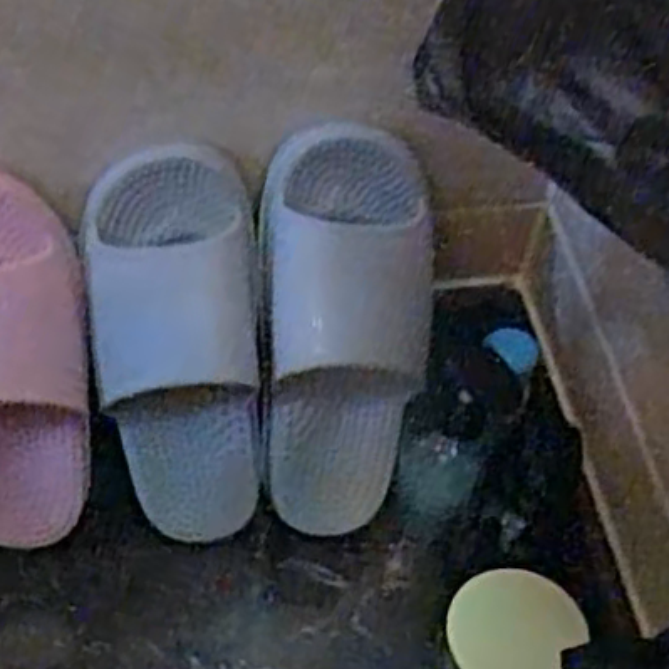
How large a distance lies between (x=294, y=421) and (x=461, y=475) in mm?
118

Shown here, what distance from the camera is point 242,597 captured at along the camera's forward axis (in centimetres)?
70.9

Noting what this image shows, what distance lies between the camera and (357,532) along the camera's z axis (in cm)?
73.7

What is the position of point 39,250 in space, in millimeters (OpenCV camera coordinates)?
(-169, -48, 604)

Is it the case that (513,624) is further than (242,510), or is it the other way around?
(242,510)

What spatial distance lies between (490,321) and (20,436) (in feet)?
1.04

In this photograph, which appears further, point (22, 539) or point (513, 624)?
point (22, 539)

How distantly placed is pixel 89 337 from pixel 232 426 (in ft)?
0.34

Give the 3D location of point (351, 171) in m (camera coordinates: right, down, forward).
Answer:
(0.009, -0.097, 0.651)

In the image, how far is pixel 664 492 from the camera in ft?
1.91

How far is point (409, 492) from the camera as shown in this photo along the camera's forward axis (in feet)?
2.37

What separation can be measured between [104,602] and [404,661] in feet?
0.68

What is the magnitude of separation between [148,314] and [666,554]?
32.5 centimetres

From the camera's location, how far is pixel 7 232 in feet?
1.96

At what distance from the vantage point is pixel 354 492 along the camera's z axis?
73.0cm

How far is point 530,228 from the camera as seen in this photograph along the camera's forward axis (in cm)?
71.8

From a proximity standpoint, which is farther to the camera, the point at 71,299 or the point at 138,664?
the point at 138,664

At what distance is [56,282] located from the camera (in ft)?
2.00

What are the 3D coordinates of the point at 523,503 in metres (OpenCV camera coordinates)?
(0.120, 0.108, 0.674)

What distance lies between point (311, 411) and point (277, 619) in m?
0.15

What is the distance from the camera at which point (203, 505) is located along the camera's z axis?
70.1 centimetres
